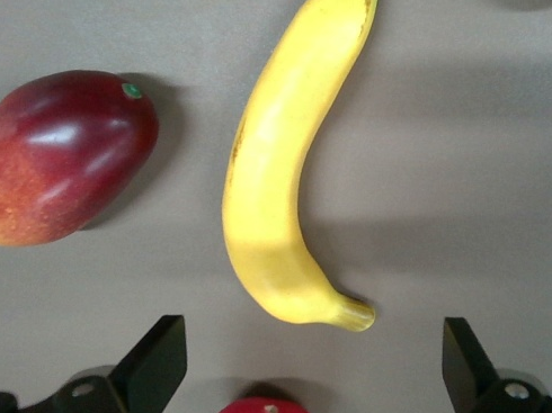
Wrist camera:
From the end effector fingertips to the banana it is 0.115 m.
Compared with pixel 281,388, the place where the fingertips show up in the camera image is higher.
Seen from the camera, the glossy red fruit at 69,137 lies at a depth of 0.194 m.
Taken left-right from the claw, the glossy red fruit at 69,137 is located 0.112 m left.
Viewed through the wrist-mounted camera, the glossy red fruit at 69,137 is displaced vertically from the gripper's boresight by 0.076 m up.
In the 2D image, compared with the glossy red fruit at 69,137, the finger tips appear lower.
